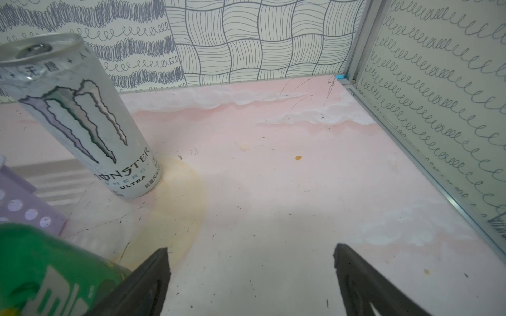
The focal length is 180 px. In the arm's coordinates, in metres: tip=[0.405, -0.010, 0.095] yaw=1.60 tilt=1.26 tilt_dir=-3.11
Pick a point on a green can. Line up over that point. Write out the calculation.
Green can: at (57, 279)
Where the gripper would land: (253, 289)
Gap right in the picture ≈ -0.090 m
Gap up in the picture ≈ -0.012 m (measured in the arm's xy plane; from this camera angle, the point appears above the landing spot)
Picture right, in the arm's axes = (cos(yaw), sin(yaw)) = (cos(1.60), sin(1.60)) = (-0.029, 1.000)
Picture up, in the arm's axes = (-sin(yaw), cos(yaw)) = (-1.000, -0.029)
Move = gap right * picture right + gap up * picture up = -0.090 * (-0.029, 1.000) + (-0.012) * (-1.000, -0.029) = (0.015, -0.090) m
Target = tip + move = (0.405, -0.010) + (0.015, -0.090) = (0.420, -0.100) m
Length of the move = sqrt(0.015^2 + (-0.090)^2) = 0.091 m
Already lined up (within 0.02 m)? 0.091 >= 0.02, so no
